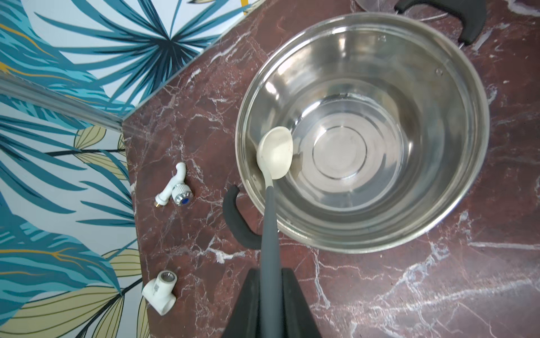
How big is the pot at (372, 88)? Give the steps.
True span ≈ 25.5 cm
Opposite edges: (302, 32), (421, 234)
Apparent span = √((421 - 302)² + (234 - 32)²) = 234 px
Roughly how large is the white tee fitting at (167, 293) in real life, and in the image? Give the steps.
True span ≈ 6.3 cm
Opposite edges: (153, 279), (175, 302)
Apparent span = √((175 - 153)² + (302 - 279)²) = 32 px
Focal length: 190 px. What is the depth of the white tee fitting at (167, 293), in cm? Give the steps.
Depth = focal length × true span / apparent span = 190 × 6.3 / 32 = 37.4 cm
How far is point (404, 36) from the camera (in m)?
0.216
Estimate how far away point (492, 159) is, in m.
0.250
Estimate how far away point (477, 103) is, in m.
0.175
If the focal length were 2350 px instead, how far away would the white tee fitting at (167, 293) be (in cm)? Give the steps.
Depth = focal length × true span / apparent span = 2350 × 6.3 / 32 = 462.7 cm
